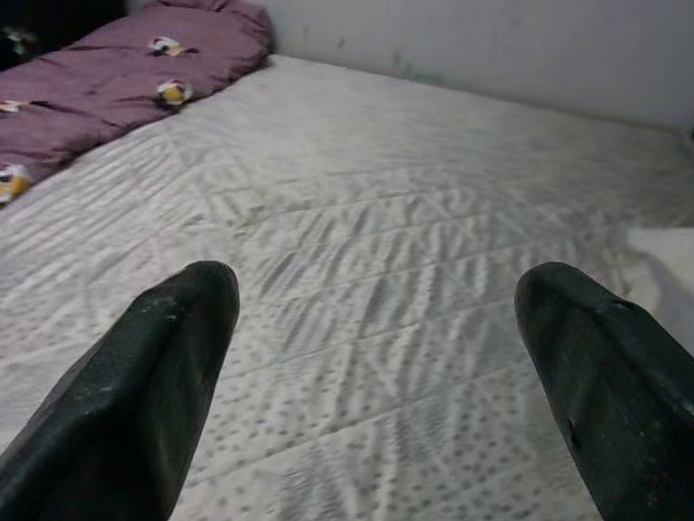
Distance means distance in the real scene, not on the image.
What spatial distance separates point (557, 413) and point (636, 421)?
2.4 centimetres

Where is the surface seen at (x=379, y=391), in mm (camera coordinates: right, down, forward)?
(34, 138, 471)

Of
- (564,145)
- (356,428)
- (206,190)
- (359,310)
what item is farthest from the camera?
(564,145)

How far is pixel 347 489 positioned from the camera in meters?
0.391

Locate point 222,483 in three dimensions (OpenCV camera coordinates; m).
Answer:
(-0.108, 0.192, 0.386)

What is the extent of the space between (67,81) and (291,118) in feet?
1.679

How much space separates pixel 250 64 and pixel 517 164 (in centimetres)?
75.4

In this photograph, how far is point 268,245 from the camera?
646mm

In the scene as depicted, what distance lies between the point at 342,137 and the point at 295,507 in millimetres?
738

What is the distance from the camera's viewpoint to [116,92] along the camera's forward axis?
38.05 inches

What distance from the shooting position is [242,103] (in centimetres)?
104.5

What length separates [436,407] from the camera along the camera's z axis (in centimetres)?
46.3

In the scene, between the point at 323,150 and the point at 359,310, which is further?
the point at 323,150

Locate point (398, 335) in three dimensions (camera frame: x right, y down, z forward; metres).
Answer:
(0.060, 0.090, 0.534)

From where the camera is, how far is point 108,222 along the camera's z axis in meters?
0.656

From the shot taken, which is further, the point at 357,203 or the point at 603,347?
the point at 357,203

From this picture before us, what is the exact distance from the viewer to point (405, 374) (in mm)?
492

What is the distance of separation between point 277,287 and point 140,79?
0.739 metres

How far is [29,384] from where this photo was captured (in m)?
0.445

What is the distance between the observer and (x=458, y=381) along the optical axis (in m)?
0.491

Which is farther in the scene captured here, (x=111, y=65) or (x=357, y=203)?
(x=111, y=65)

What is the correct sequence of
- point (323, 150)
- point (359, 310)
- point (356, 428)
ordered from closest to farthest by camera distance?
point (356, 428)
point (359, 310)
point (323, 150)

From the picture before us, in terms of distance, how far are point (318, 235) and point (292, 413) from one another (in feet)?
0.984
